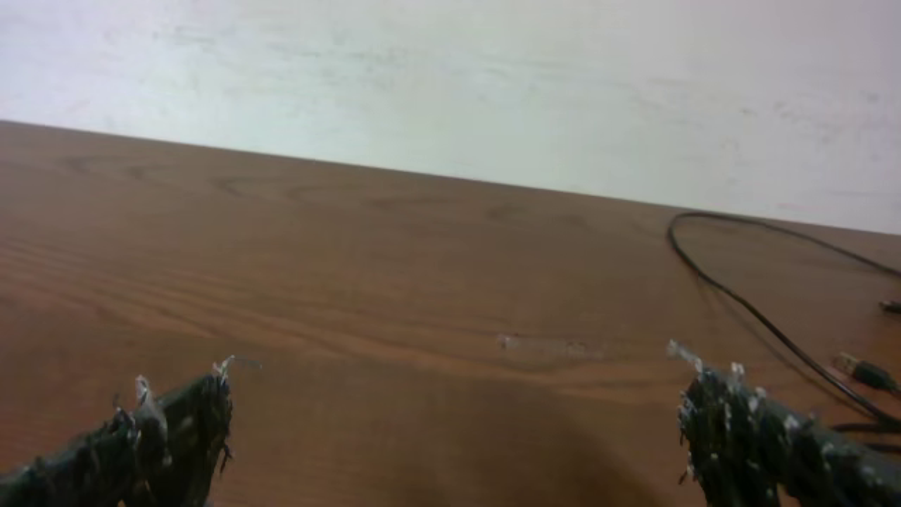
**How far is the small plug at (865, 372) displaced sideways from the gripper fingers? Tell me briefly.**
Maybe 32.2 centimeters to the right.

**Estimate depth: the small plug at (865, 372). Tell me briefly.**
Looks like 35.0 centimeters.

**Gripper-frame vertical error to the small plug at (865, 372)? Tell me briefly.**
The gripper should go 15.9 centimeters down.

